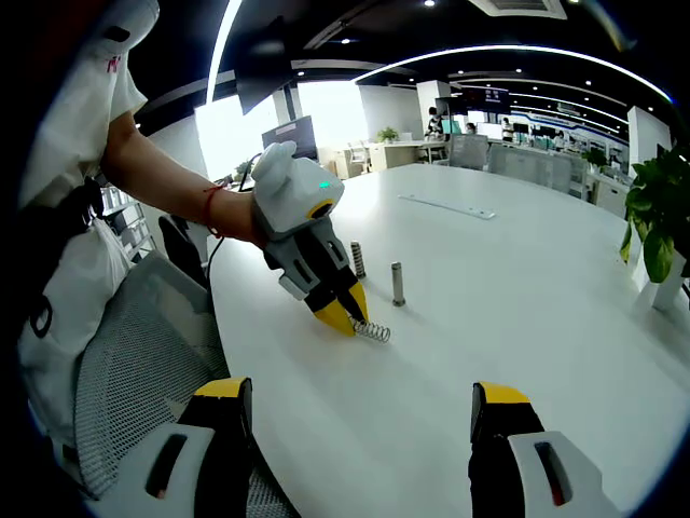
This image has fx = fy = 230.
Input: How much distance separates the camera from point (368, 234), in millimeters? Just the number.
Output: 467
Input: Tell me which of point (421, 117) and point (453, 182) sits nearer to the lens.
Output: point (453, 182)
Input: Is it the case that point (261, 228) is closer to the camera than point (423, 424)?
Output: No
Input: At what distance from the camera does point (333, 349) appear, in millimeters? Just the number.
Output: 242
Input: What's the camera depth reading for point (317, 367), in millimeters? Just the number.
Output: 224
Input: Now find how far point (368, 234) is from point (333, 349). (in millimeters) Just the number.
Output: 283
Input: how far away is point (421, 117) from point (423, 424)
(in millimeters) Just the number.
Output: 6511
